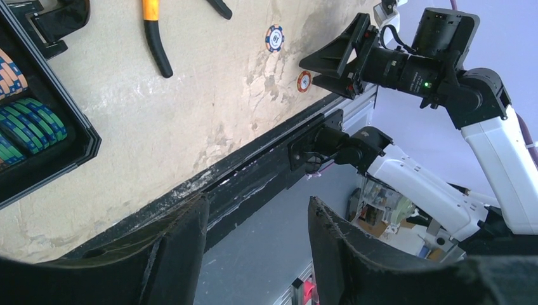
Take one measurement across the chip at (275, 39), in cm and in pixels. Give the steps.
Real span ≈ 3.9 cm
Opposite edges: (275, 25), (275, 52)
Span in the image = 52 − 25 = 27 px
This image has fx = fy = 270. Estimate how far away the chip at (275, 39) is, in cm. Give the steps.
Depth = focal length × real span / span in the image = 270 × 3.9 / 27 = 39.0 cm
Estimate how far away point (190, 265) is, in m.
0.110
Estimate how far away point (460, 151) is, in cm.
70.0
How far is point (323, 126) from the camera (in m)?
0.604
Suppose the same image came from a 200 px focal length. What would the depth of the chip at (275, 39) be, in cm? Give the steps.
Depth = focal length × real span / span in the image = 200 × 3.9 / 27 = 28.9 cm
